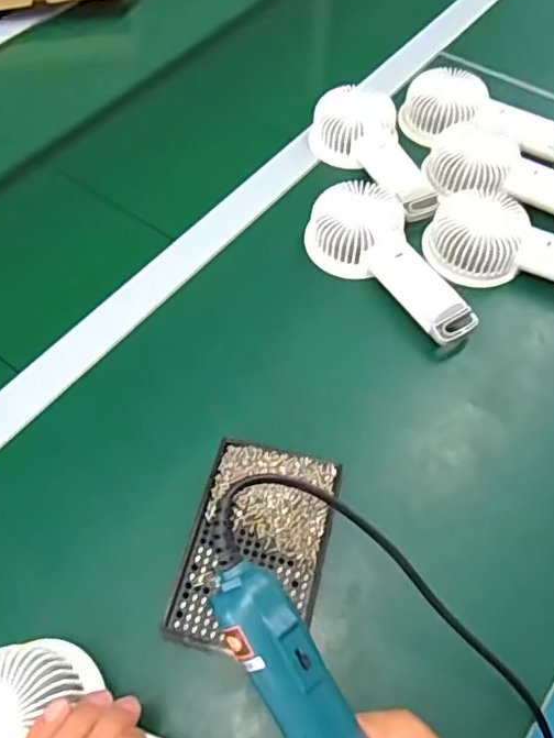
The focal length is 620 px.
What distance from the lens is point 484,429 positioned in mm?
472

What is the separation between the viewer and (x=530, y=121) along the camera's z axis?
0.61 metres

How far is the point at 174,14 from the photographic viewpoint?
0.86m

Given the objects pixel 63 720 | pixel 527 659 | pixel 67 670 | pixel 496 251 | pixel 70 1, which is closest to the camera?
pixel 63 720

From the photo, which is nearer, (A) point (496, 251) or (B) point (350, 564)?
(B) point (350, 564)

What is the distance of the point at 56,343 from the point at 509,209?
1.319ft

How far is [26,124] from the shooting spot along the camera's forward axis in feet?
2.29

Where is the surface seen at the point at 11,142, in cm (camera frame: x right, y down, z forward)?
(-29.3, -25.0, 68.6)

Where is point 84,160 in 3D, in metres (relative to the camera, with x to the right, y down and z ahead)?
(-0.203, -0.220, 0.656)

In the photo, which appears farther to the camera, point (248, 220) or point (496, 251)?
point (248, 220)

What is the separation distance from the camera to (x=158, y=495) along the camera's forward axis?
1.595 feet

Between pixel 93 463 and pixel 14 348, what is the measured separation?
0.13 metres

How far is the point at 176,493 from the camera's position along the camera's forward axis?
490 mm

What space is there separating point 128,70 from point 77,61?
6.5 centimetres

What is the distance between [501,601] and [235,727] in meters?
0.19

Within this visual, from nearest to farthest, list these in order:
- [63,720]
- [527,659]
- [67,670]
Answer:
[63,720], [67,670], [527,659]

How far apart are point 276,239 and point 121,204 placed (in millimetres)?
168

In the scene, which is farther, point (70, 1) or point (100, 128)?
point (70, 1)

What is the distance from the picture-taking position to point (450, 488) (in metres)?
0.45

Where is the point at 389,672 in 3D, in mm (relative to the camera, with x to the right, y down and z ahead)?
(71, 191, 391)

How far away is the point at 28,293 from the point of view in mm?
561

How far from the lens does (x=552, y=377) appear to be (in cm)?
49.8

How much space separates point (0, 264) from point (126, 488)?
0.25 meters
